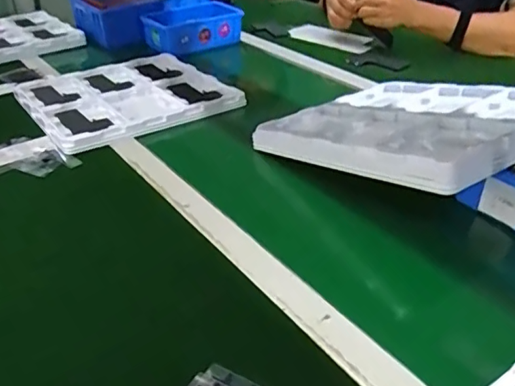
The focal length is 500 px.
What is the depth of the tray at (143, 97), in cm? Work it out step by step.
Endpoints: (13, 91), (246, 103)
True span: about 41.1 cm
Span in pixels = sqrt((246 - 13)^2 + (103 - 91)^2) = 233 px
Distance = focal length * true span / span in pixels = 500 * 41.1 / 233 = 88.2 cm
